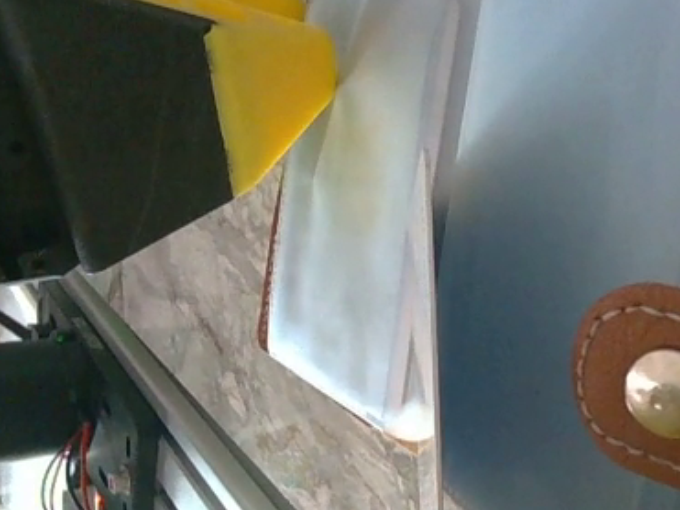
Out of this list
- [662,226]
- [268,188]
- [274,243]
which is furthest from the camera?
[268,188]

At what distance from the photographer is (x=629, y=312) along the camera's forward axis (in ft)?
0.240

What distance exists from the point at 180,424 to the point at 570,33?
0.803 feet

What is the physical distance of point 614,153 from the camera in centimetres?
9.5

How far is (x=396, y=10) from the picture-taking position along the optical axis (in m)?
0.154

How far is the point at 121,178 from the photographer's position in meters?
0.147

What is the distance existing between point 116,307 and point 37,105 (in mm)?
243

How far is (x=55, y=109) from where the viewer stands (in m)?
0.138

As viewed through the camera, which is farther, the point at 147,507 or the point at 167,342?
the point at 147,507

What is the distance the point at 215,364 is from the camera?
26.5cm

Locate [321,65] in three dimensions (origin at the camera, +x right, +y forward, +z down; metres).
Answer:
(-0.004, 0.165, -0.042)

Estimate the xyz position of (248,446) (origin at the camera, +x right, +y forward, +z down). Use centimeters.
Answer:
(-3.1, 24.5, 6.5)

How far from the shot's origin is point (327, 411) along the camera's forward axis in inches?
7.83

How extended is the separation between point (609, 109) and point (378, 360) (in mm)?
78

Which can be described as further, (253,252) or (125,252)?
(253,252)

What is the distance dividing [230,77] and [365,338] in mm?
61

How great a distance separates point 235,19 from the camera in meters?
0.148

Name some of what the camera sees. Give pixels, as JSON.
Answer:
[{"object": "thin white credit card", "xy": [435, 358]}]
